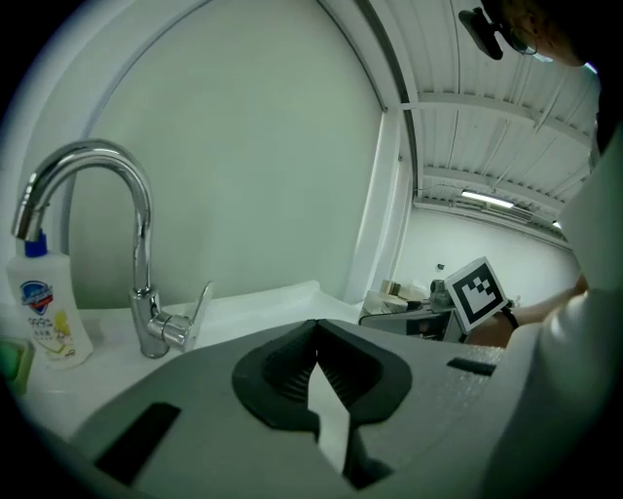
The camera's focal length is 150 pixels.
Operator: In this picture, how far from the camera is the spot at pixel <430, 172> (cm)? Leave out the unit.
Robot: 234.3
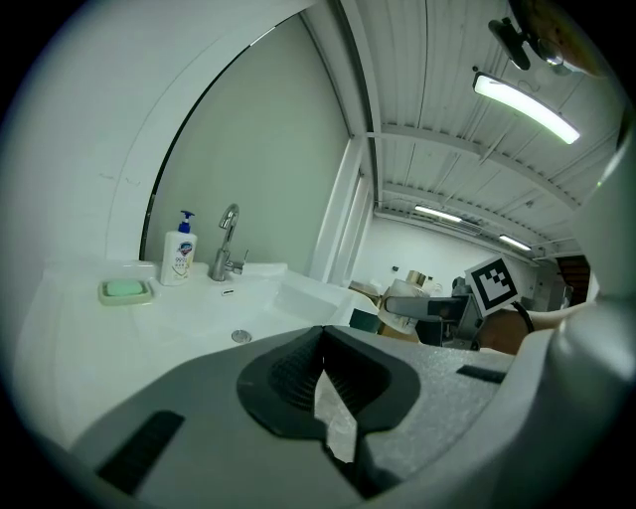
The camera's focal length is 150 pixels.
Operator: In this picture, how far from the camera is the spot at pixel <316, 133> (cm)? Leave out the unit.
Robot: 109.2
